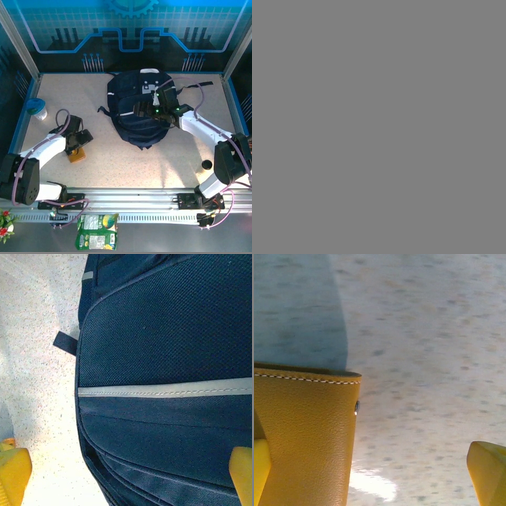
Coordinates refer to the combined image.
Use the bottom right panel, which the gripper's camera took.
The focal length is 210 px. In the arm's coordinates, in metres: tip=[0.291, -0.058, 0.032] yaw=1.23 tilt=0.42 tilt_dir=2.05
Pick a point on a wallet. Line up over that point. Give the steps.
Wallet: pixel (294, 423)
Where the gripper would land: (356, 431)
Error right in the picture ≈ -0.030 m
Error up in the picture ≈ 0.013 m
Picture right, in the arm's axes = (cos(yaw), sin(yaw)) = (cos(1.23), sin(1.23)) = (0.334, 0.942)
Picture up, in the arm's axes = (-sin(yaw), cos(yaw)) = (-0.942, 0.334)
Move = error right · picture right + error up · picture up = -0.030 · (0.334, 0.942) + 0.013 · (-0.942, 0.334) = (-0.022, -0.024) m
Target = tip + move = (0.291, -0.058) + (-0.022, -0.024) = (0.269, -0.082) m
Distance to move = √((-0.022)² + (-0.024)²) = 0.033 m
Lined up to begin with (within 0.02 m)? 0.033 ≥ 0.02, so no
